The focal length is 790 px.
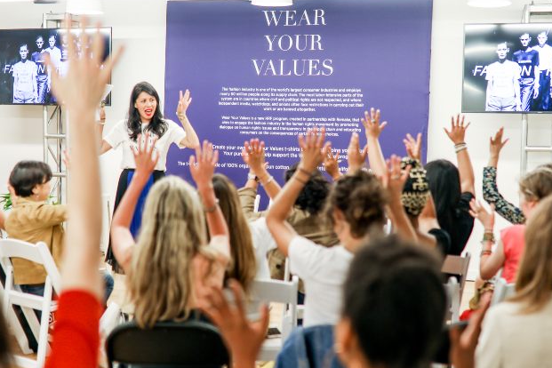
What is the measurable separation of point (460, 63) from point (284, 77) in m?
1.77

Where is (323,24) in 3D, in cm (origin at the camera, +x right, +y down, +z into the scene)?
(47, -160, 797)

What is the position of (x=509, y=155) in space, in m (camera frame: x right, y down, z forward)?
(2.23, -0.27, 7.51)

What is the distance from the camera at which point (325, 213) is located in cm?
280

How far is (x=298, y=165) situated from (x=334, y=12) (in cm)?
486

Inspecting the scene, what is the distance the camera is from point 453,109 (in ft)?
25.1

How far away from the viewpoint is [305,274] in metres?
2.70

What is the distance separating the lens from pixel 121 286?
24.1 feet

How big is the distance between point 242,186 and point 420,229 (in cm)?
463

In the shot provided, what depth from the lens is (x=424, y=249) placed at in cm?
130

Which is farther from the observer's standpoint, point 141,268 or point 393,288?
point 141,268

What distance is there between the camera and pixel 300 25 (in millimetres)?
8051

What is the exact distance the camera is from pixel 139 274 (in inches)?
109

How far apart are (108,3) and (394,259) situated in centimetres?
808

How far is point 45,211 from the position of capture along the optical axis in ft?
15.4

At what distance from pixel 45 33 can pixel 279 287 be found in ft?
20.0

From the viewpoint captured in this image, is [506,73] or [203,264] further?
[506,73]

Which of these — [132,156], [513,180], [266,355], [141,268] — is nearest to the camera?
[141,268]

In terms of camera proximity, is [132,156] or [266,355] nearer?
[266,355]

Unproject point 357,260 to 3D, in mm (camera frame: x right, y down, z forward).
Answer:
(131, 123, 1266)

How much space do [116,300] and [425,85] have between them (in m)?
3.54

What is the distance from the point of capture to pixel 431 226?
3.77m

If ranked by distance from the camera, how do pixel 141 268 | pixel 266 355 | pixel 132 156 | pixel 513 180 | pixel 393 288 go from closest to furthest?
pixel 393 288, pixel 141 268, pixel 266 355, pixel 132 156, pixel 513 180
